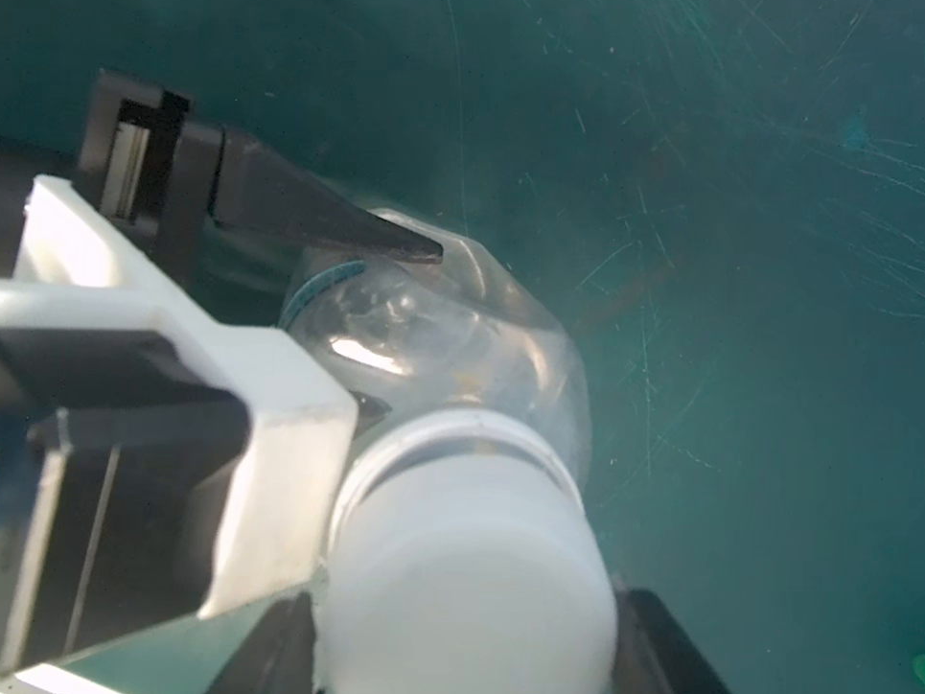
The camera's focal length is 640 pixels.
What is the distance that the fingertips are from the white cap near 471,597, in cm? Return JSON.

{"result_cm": 1.4}

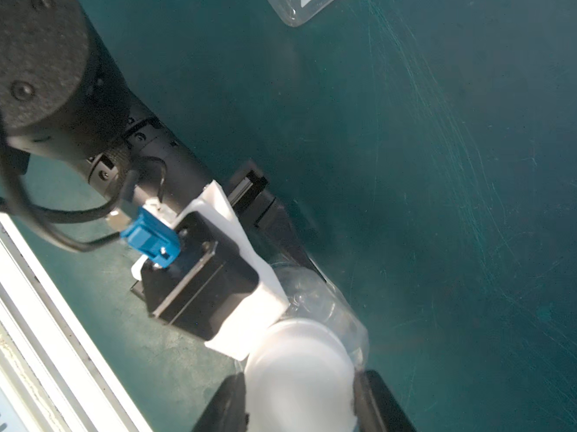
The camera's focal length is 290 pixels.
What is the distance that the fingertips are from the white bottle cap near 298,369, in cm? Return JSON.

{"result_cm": 0.8}

